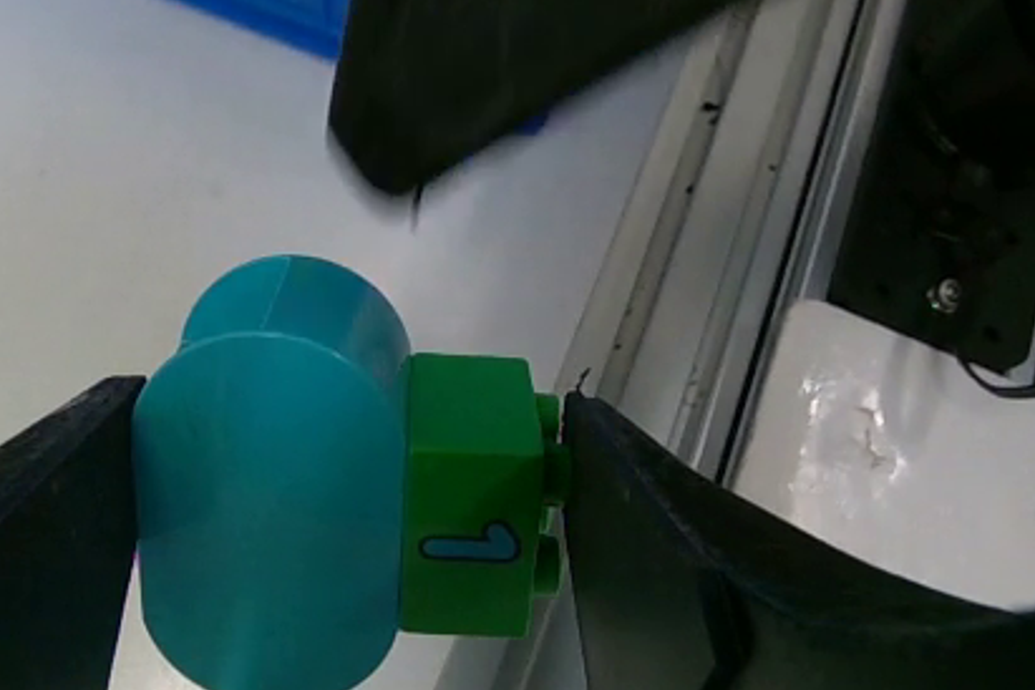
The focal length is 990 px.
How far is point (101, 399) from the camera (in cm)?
13.8
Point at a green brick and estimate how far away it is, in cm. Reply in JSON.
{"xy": [479, 555], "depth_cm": 13.9}
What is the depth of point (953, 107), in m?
0.35
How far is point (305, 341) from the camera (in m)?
0.13
